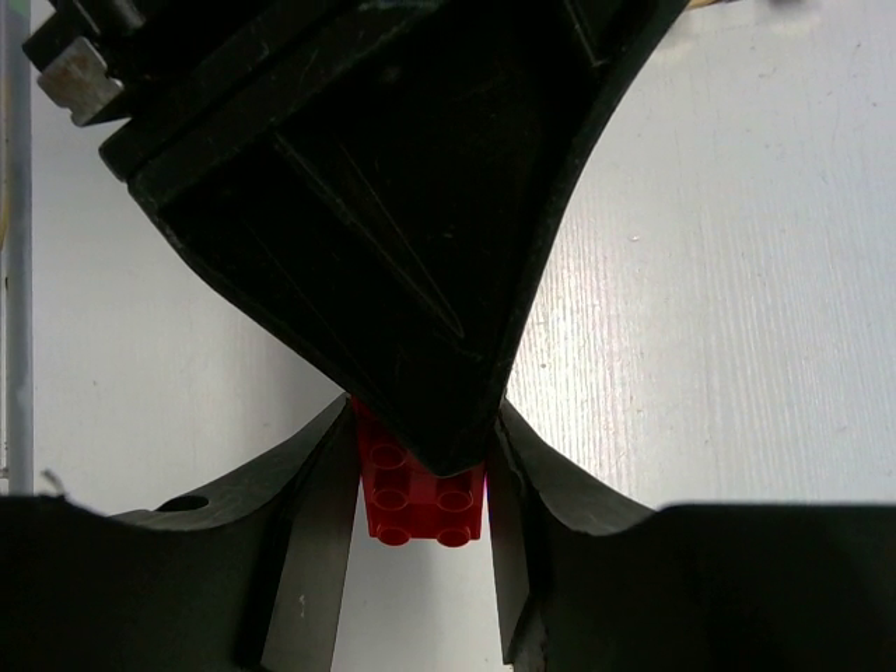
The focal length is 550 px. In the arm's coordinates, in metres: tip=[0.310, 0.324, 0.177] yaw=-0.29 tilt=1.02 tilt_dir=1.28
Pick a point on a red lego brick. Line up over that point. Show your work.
Red lego brick: pixel (412, 504)
Going straight down, the gripper lands at: (425, 405)
Error right in the picture ≈ -0.003 m
Error up in the picture ≈ -0.027 m
Picture right, in the arm's axes = (cos(yaw), sin(yaw)) = (cos(-0.29), sin(-0.29)) = (0.958, -0.286)
Picture up, in the arm's axes = (-sin(yaw), cos(yaw)) = (0.286, 0.958)
Move = error right × picture right + error up × picture up = -0.003 × (0.958, -0.286) + (-0.027) × (0.286, 0.958) = (-0.011, -0.025) m
New position = tip + move = (0.310, 0.324) + (-0.011, -0.025) = (0.299, 0.299) m
Length of the move = √((-0.011)² + (-0.025)²) = 0.027 m
Lined up before the move (within 0.02 m)? 0.027 ≥ 0.02, so no
